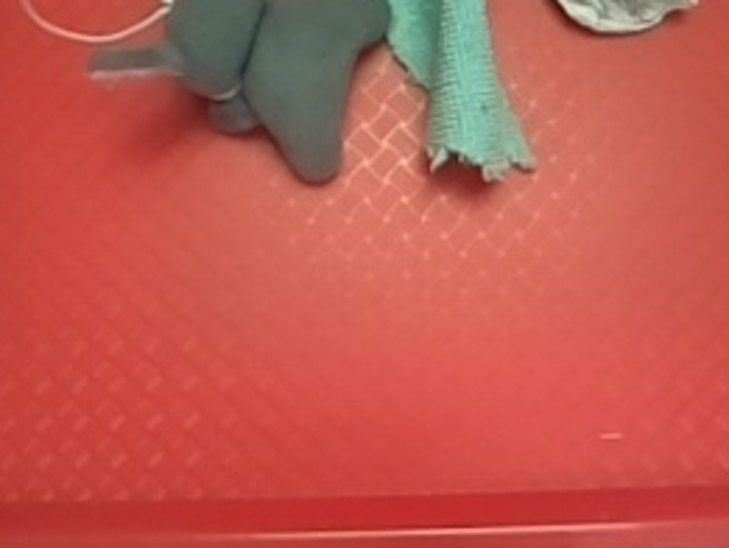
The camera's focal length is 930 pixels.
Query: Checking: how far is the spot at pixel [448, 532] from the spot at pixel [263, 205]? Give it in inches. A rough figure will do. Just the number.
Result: 4
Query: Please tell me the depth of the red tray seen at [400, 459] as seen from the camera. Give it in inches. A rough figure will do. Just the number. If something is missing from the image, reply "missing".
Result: 11
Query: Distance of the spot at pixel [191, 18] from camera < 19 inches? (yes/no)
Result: Yes
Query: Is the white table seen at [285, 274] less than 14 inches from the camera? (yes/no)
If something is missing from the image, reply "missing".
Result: missing
